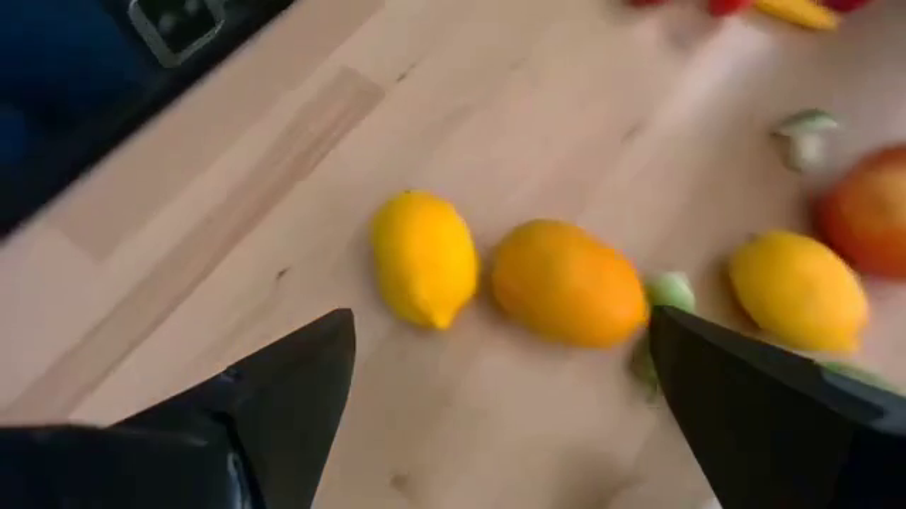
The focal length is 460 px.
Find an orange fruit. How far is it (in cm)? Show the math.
Position in the image: (568, 289)
Edge pixels: (500, 245), (637, 329)
Span in the image = √((637 − 500)² + (329 − 245)²) = 161 px
True span ≈ 7.6 cm
Depth = focal length × true span / span in the image = 460 × 7.6 / 161 = 21.7 cm
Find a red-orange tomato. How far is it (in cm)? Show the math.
Position in the image: (859, 212)
Edge pixels: (860, 161), (860, 270)
Span in the image = 270 − 161 = 109 px
True span ≈ 6.3 cm
Depth = focal length × true span / span in the image = 460 × 6.3 / 109 = 26.6 cm
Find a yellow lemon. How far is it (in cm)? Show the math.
Position in the image: (426, 256)
Edge pixels: (417, 191), (436, 328)
Span in the image = √((436 − 417)² + (328 − 191)²) = 138 px
True span ≈ 6.9 cm
Depth = focal length × true span / span in the image = 460 × 6.9 / 138 = 23.0 cm
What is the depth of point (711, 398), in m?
0.08
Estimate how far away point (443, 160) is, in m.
0.27
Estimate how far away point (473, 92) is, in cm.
29.2
